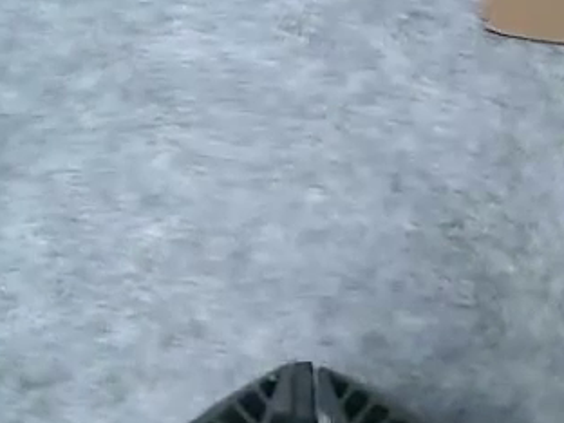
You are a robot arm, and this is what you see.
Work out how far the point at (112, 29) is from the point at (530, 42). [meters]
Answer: 0.088 meters
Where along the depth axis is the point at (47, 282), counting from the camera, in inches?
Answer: 5.5 inches
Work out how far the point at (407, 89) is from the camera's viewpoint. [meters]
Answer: 0.167 meters
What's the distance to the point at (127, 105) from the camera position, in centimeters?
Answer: 15.2 centimeters
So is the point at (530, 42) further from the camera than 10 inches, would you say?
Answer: no
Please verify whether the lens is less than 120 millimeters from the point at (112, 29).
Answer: no
